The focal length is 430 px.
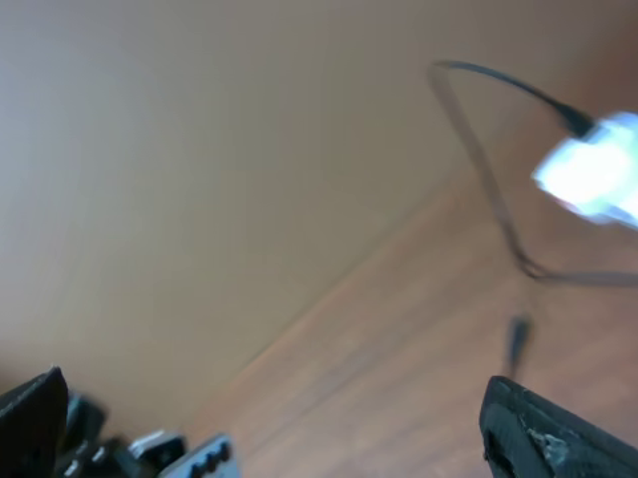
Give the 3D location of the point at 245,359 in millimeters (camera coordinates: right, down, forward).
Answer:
(-143, 231, 818)

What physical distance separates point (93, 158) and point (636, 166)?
0.65m

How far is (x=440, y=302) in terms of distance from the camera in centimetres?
45.0

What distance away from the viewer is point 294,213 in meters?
0.65

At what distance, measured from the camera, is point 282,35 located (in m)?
0.53

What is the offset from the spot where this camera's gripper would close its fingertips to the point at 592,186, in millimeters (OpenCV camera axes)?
(189, -69, 207)

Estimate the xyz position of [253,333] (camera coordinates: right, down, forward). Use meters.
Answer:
(-0.122, 0.174, 0.784)

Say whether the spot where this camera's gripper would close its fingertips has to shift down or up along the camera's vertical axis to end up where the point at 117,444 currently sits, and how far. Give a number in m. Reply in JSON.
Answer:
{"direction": "down", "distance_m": 0.114}

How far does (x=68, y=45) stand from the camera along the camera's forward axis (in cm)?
54.4

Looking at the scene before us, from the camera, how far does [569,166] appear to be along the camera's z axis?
32.2 centimetres

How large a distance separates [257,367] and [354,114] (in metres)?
0.46

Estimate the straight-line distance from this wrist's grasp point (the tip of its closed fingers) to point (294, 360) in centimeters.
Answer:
57.8

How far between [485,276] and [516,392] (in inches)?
13.77

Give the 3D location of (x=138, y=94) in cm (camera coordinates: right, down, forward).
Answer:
(-25.1, -20.1, 57.5)

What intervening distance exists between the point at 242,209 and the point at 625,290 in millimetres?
483

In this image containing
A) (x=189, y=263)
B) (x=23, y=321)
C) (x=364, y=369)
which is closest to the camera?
(x=364, y=369)

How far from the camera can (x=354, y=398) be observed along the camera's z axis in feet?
1.51

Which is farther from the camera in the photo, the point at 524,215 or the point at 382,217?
the point at 382,217

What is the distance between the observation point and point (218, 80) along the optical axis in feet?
1.83

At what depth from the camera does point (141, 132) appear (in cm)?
60.2

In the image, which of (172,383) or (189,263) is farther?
(172,383)

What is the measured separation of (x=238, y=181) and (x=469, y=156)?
0.32 m

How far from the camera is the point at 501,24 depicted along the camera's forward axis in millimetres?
510

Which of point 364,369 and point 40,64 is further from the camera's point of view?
point 40,64

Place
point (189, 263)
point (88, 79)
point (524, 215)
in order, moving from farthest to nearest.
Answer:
point (189, 263)
point (88, 79)
point (524, 215)

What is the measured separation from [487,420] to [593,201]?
0.26m

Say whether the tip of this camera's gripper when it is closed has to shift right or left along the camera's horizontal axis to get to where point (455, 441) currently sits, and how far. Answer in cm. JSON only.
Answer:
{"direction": "right", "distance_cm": 10.8}
